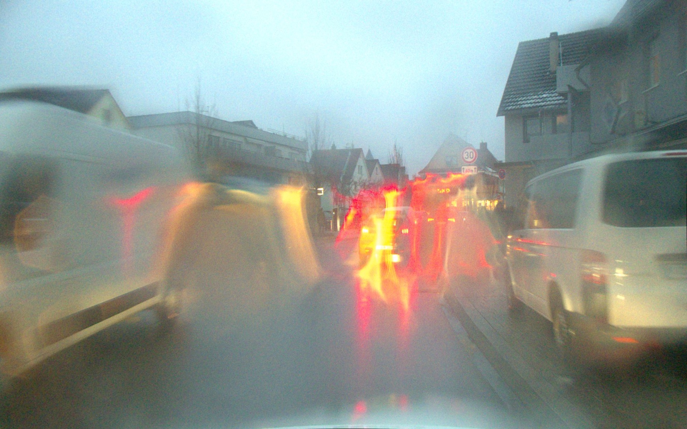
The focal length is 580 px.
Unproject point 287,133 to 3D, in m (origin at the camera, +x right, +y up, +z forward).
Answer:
(-7.35, 8.87, 69.43)

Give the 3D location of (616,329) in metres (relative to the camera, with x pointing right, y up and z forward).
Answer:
(2.24, -0.94, 4.85)

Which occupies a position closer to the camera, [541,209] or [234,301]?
[541,209]

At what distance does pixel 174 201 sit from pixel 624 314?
5.92 m

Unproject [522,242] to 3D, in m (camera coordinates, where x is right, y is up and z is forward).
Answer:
(2.33, -0.40, 7.76)

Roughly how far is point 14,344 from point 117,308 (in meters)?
1.62

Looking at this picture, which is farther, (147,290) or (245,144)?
(245,144)

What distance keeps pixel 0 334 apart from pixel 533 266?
17.9 ft

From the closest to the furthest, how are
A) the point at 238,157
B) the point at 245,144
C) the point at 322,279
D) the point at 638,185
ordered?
the point at 638,185, the point at 322,279, the point at 238,157, the point at 245,144

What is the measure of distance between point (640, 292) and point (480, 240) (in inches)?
588

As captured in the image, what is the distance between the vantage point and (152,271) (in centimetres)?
714

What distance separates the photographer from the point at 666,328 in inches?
189

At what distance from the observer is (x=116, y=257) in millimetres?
6083

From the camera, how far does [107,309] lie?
5.85 m

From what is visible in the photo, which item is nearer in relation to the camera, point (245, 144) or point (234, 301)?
point (234, 301)

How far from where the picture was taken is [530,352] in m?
6.39

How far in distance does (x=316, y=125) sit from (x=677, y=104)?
21.9 metres

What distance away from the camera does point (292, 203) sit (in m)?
38.4

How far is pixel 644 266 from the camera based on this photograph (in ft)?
16.0

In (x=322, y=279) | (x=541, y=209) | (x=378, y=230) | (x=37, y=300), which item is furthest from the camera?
(x=378, y=230)

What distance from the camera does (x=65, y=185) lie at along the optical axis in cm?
571

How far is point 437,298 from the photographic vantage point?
10615 millimetres

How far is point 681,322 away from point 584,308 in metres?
0.76
